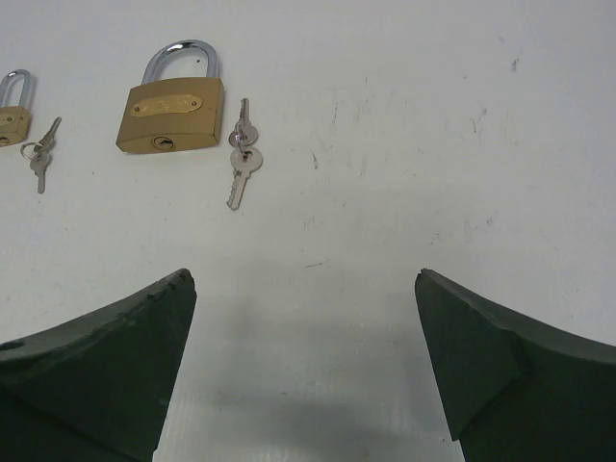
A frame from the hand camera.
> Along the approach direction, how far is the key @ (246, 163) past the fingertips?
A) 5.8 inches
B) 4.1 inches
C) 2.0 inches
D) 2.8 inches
B
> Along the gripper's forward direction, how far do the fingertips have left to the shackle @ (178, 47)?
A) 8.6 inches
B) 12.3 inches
A
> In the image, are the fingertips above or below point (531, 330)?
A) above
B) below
A
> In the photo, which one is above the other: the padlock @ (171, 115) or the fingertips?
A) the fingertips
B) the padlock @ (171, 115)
B
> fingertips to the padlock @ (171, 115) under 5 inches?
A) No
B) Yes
A
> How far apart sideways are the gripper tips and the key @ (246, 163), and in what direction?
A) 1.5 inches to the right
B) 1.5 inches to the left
B
